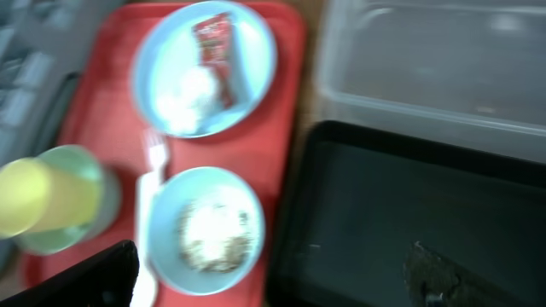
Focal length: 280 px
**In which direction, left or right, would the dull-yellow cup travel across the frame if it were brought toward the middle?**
Right

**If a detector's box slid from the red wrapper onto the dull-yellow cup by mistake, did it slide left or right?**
Left

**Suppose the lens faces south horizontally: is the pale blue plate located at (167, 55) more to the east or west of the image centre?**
East

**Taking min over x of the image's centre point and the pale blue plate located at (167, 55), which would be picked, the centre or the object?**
The object

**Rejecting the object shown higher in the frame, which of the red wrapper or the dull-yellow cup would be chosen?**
The dull-yellow cup

